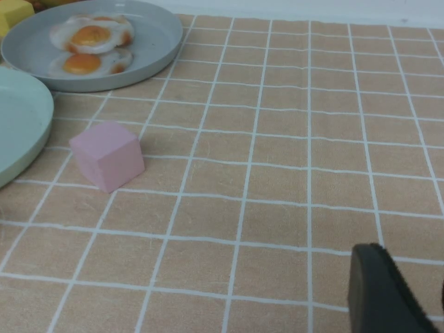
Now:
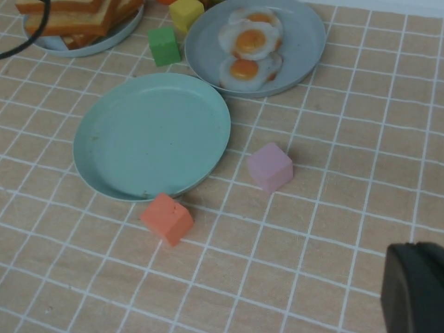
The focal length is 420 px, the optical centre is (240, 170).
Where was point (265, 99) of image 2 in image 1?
[109, 93]
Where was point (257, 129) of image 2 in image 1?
[96, 122]
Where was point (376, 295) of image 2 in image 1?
[273, 301]
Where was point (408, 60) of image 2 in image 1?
[278, 53]
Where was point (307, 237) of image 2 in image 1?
[165, 239]
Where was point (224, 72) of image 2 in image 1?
[55, 68]
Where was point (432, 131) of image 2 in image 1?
[314, 110]
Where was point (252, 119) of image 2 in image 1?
[90, 113]
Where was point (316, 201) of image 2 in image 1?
[179, 194]
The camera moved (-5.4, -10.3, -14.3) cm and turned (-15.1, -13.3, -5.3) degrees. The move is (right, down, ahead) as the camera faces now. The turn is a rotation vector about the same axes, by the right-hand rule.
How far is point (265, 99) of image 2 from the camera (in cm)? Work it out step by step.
In image 1: (109, 93)
Lens distortion: small
With the camera's turn undone = (109, 93) rotated by (15.1, 13.3, 5.3) degrees = (217, -32)
Shift in y = -32 - 99 = -131 px
Pixels from centre = -32 - 170 = -202 px
Depth = (focal length * move down - pixels from centre * move ahead) / shift = (420 * (-10.3) - (-202) * (-14.3)) / (-131) = (-4326 - 2888.6) / (-131) = -7214.6 / (-131) = 55.1 cm
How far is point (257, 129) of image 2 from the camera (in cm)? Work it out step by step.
In image 1: (96, 122)
Lens distortion: small
With the camera's turn undone = (96, 122) rotated by (15.1, 13.3, 5.3) degrees = (203, 0)
Shift in y = 0 - 129 = -129 px
Pixels from centre = 0 - 170 = -170 px
Depth = (focal length * move down - pixels from centre * move ahead) / shift = (420 * (-10.3) - (-170) * (-14.3)) / (-129) = (-4326 - 2431) / (-129) = -6757 / (-129) = 52.4 cm
